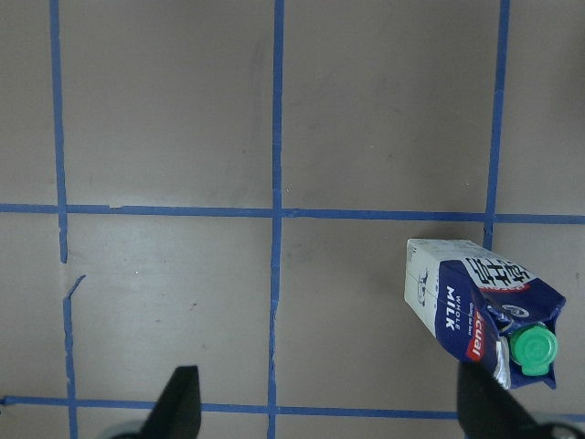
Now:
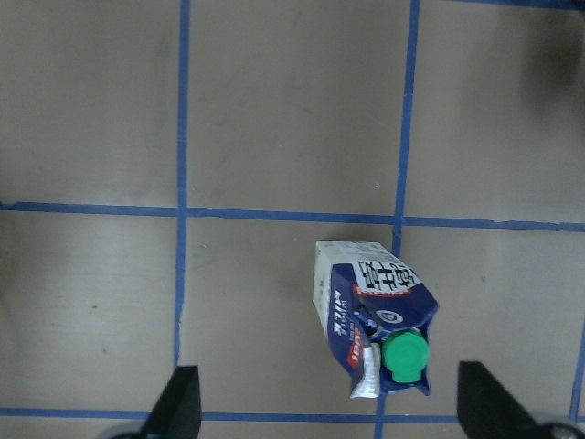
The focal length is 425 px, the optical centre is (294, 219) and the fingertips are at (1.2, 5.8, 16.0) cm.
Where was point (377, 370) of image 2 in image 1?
[507, 363]
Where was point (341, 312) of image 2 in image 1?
[455, 307]
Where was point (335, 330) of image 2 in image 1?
[447, 325]
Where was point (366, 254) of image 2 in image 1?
[467, 251]
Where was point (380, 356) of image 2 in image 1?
[509, 349]
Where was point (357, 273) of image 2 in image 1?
[469, 269]
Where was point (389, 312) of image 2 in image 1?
[513, 306]
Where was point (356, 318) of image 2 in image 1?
[488, 312]
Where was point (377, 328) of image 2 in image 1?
[509, 322]
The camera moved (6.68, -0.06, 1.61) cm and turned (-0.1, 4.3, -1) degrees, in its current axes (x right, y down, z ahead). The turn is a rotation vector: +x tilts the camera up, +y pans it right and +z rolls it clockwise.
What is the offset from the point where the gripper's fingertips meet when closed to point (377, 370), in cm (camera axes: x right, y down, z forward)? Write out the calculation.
Same point in image 1: (507, 363)
Lens distortion: small
With the camera's turn undone = (507, 363) rotated by (0.1, -4.3, 1) degrees = (466, 361)
Disparity in x = 466 - 377 = 89 px
Pixels from centre = 466 - 294 = 172 px
Depth = (focal length * move right - pixels from centre * move ahead) / disparity = (425 * 6.68 - 172 * 1.61) / 89 = (2839 - 276.92) / 89 = 2562.08 / 89 = 28.8 cm
Right of the camera = (x - centre x) * depth / focal length = (377 - 294) * 28.8 / 425 = 5.6 cm
Down from the camera = (y - centre y) * depth / focal length = (370 - 219) * 28.8 / 425 = 10.2 cm
Offset = (right, down, depth) - fingertips = (5.6, 10.2, 28.8) - (1.2, 5.8, 16.0) = (4.4, 4.4, 12.8) cm
Between the fingers? no
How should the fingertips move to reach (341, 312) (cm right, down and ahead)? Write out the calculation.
Same point in image 1: (455, 307)
Lens distortion: small
With the camera's turn undone = (455, 307) rotated by (0.1, -4.3, 1) degrees = (418, 307)
Disparity in x = 418 - 341 = 77 px
Pixels from centre = 418 - 294 = 124 px
Depth = (focal length * move right - pixels from centre * move ahead) / disparity = (425 * 6.68 - 124 * 1.61) / 77 = (2839 - 199.64) / 77 = 2639.36 / 77 = 34.3 cm
Right of the camera = (x - centre x) * depth / focal length = (341 - 294) * 34.3 / 425 = 3.8 cm
Down from the camera = (y - centre y) * depth / focal length = (312 - 219) * 34.3 / 425 = 7.5 cm
Offset = (right, down, depth) - fingertips = (3.8, 7.5, 34.3) - (1.2, 5.8, 16.0) = (2.6, 1.7, 18.3) cm
Between the fingers? no
